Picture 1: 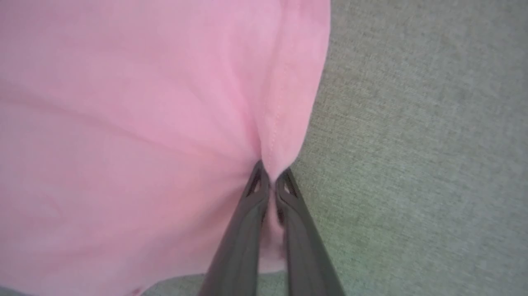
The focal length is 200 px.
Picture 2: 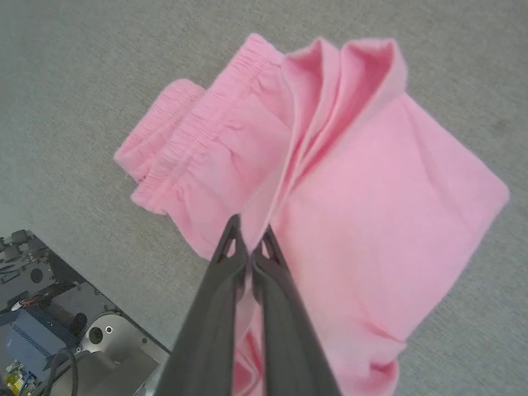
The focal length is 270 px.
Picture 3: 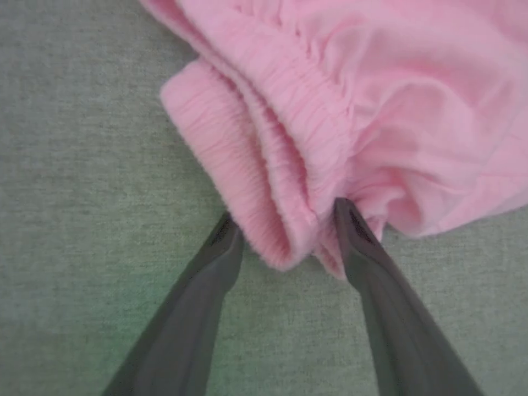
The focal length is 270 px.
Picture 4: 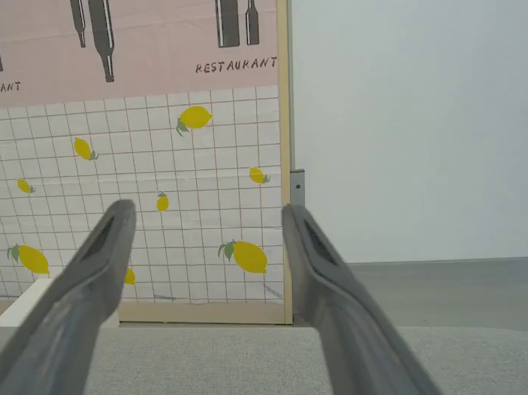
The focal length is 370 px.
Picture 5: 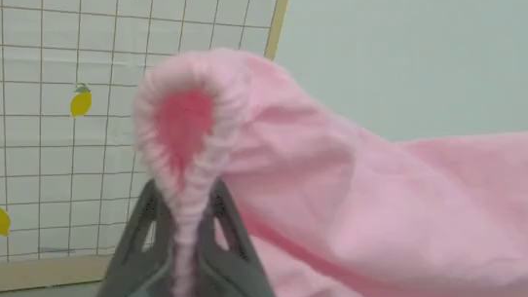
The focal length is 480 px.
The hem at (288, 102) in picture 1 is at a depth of 0.093 m.
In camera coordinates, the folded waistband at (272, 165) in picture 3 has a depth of 0.090 m.
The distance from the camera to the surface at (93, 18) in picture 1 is 0.100 m.
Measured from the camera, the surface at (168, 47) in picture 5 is 0.677 m away.
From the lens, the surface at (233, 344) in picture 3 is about 0.104 m away.
